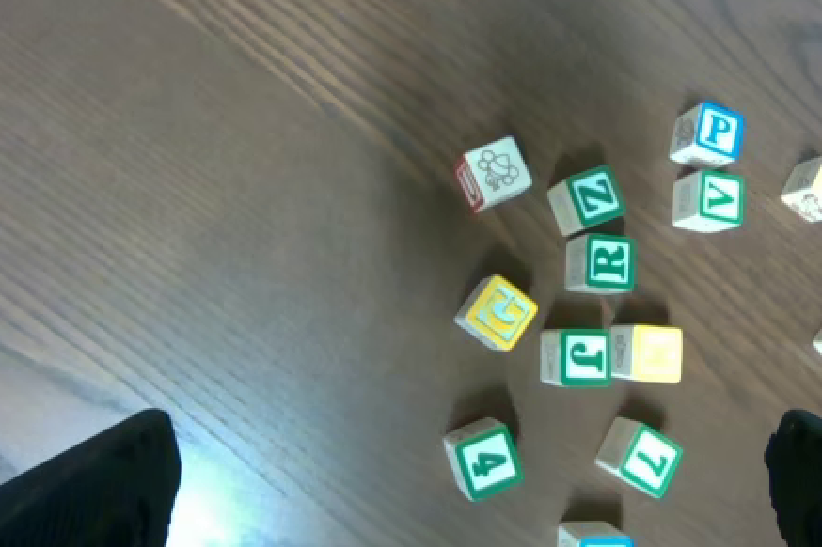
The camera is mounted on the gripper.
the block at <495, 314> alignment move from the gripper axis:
0.014 meters right; 0.109 meters down
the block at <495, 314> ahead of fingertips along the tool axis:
0.199 meters
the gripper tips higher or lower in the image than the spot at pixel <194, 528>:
higher
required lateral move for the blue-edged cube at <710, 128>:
right
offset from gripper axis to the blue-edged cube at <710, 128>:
0.146 meters right; 0.034 meters down
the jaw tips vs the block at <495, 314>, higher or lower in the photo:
lower
